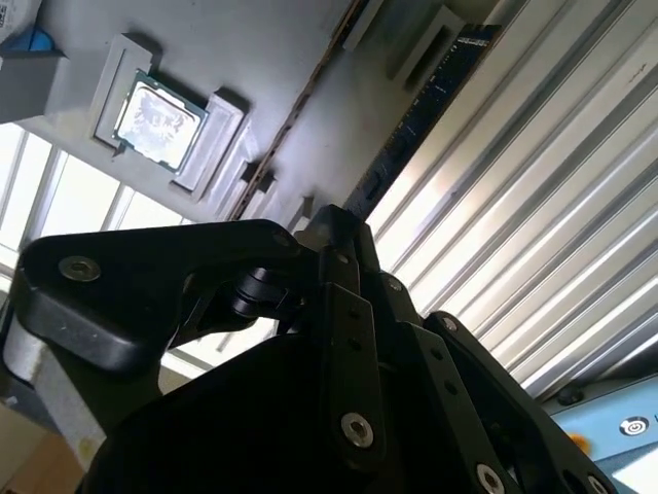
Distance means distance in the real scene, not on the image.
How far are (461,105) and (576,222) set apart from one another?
100mm

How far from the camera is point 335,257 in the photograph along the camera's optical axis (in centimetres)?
11.6

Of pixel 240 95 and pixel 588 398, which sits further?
pixel 588 398

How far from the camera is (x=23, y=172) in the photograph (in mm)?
230

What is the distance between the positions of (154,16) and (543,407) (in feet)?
1.12

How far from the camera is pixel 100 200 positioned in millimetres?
236

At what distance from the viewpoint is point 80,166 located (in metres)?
0.23

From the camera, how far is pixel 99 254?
77 mm

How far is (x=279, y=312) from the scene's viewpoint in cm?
10.8

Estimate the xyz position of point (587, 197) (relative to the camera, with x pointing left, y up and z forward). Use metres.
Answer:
(-0.146, 0.028, 0.227)

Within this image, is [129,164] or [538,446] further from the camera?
[129,164]

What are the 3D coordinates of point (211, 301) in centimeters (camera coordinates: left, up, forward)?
(2.9, -1.4, 10.2)

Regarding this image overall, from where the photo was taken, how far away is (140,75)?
18.8 cm

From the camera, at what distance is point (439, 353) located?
9.1 centimetres

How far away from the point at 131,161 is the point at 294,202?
8.9 centimetres

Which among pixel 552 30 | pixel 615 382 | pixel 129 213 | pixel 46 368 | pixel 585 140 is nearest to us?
pixel 46 368

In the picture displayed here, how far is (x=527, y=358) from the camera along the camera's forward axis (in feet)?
0.93

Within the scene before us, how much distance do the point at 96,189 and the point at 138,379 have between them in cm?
20.1

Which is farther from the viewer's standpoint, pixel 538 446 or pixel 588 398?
pixel 588 398

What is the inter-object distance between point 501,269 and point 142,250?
0.22 meters

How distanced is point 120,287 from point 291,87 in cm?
15.3

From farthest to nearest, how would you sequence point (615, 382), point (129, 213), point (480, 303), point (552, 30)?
point (615, 382) → point (480, 303) → point (129, 213) → point (552, 30)

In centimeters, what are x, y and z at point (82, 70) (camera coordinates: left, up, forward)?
(12.0, 8.6, 19.6)
